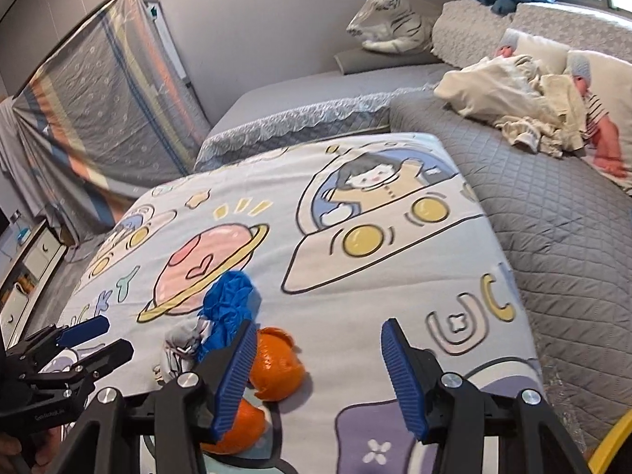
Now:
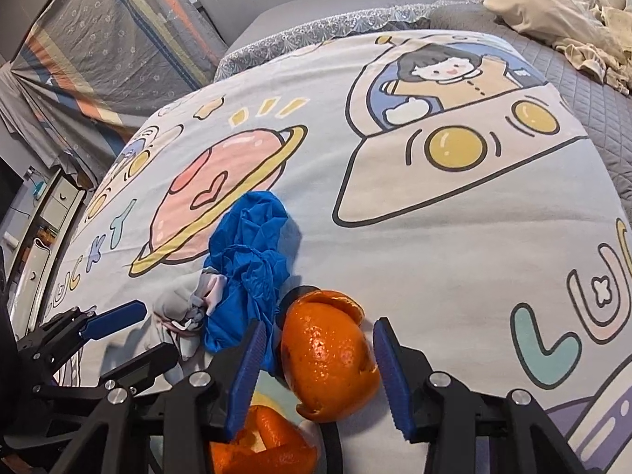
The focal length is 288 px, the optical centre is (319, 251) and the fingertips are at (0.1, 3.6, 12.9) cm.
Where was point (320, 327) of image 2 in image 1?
[267, 346]
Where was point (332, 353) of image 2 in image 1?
[274, 362]
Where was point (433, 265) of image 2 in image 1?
[338, 314]
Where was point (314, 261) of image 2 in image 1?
[268, 314]
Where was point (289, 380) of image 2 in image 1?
[251, 377]
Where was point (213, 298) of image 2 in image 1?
[205, 334]
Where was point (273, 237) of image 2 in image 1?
[244, 299]
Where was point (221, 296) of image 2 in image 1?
[210, 332]
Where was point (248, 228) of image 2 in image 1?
[228, 293]
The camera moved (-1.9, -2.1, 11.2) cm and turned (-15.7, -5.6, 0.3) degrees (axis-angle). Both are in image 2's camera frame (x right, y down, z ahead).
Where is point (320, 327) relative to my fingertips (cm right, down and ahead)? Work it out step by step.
Same point in image 1: (267, 346)
Lens distortion: too large to triangulate
Depth by eye ≈ 12.4 cm
Right of the camera = (x − centre x) × depth ÷ focal length = (320 − 319) × 12.4 ÷ 288 = 0.0 cm
Down from the camera = (y − centre y) × depth ÷ focal length = (327 − 251) × 12.4 ÷ 288 = 3.3 cm
Offset = (right, down, depth) − fingertips = (0.0, 3.3, 12.4) − (0.1, 3.6, 12.9) = (-0.1, -0.3, -0.5) cm
Between the fingers? yes
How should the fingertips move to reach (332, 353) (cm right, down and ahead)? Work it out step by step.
Same point in image 1: (274, 362)
Lens distortion: small
Without the rotation = (274, 362) rotated by (15.7, 5.6, -0.3) degrees = (305, 278)
Shift in y = 278 − 353 = -75 px
Pixels from centre = 278 − 251 = 27 px
Depth = (focal length × move down − pixels from centre × move ahead) ÷ shift = (288 × (-2.1) − 27 × 11.2) ÷ (-75) = (-604.8 − 302.4) ÷ (-75) = -907.2 ÷ (-75) = 12.1 cm
Right of the camera ≈ 0.6 cm
Down from the camera ≈ 4.5 cm
Offset = (right, down, depth) − fingertips = (0.6, 4.5, 12.1) − (0.1, 3.6, 12.9) = (0.5, 0.9, -0.8) cm
Between the fingers? yes
